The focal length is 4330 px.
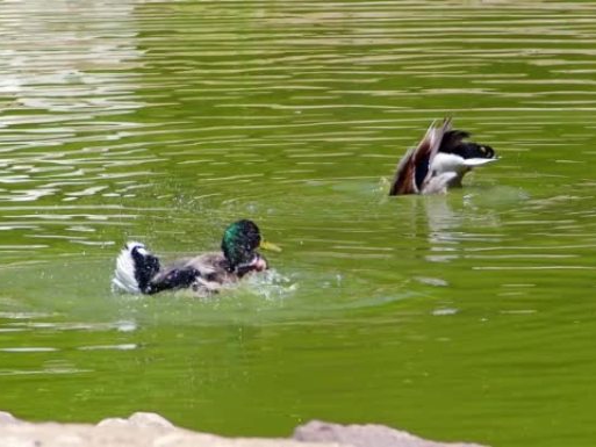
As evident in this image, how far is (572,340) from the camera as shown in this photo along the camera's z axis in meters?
22.6

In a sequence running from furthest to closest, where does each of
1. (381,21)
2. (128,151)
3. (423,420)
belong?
1. (381,21)
2. (128,151)
3. (423,420)

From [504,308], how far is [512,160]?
477 inches

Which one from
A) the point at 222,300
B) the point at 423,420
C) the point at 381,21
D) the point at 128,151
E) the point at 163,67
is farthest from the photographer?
the point at 381,21

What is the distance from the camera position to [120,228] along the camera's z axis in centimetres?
3007

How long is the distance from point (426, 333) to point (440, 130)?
10840 millimetres

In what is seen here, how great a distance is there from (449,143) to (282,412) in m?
14.4

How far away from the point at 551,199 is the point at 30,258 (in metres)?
6.08

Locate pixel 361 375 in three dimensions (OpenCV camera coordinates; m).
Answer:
(0.31, 0.74, 21.20)

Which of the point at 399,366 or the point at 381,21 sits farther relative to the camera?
the point at 381,21

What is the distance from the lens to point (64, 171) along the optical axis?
3546 cm

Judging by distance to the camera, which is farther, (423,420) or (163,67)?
(163,67)

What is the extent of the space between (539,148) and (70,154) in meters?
4.06

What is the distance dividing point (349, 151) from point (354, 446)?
22.4 meters

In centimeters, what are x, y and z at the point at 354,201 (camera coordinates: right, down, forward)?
(42, -16, 3225)

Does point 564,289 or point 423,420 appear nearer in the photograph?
point 423,420

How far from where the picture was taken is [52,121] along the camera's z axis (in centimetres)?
4224

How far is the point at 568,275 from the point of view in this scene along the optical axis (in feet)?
85.4

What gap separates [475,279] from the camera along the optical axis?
2603cm

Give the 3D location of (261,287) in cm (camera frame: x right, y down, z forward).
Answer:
(-21, 37, 2517)

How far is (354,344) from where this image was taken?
22407 mm

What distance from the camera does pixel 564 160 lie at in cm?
3585

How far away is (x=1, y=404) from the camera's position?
20339mm
